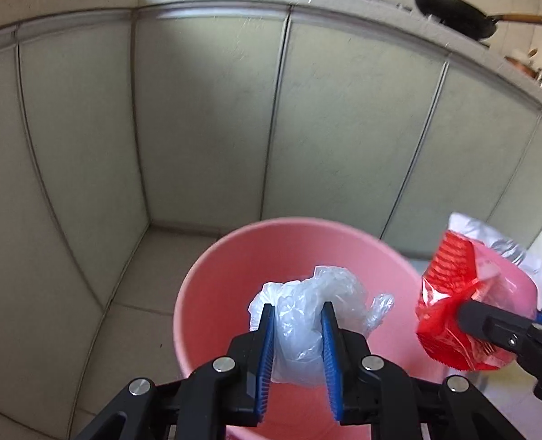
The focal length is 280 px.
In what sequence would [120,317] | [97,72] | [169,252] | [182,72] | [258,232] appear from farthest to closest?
[169,252] > [120,317] > [182,72] > [97,72] > [258,232]

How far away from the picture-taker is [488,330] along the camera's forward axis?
0.093 metres

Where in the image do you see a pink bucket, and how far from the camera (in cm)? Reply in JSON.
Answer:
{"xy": [220, 288], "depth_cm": 26.9}

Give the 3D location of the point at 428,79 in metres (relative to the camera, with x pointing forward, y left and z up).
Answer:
(0.552, -0.377, 0.360)

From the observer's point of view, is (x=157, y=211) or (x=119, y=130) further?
(x=157, y=211)

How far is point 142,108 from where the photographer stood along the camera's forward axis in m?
0.664

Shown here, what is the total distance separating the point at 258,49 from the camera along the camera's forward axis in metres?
0.564

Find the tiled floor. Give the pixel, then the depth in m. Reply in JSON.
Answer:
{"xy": [92, 371], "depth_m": 0.524}

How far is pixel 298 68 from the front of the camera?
58.7 cm

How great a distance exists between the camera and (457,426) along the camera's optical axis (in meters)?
0.041

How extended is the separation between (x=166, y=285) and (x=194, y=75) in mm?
577

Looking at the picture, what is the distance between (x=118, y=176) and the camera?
2.179ft

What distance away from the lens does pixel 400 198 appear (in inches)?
30.57

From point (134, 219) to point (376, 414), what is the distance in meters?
0.876

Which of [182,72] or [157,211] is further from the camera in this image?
[157,211]

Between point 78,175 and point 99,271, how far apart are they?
25.9 centimetres

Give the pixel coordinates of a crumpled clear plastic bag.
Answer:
(314, 323)

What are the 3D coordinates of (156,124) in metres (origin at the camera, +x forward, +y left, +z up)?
(0.693, 0.318, 0.265)

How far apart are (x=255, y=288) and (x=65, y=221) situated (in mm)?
440

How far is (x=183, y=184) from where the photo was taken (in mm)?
809
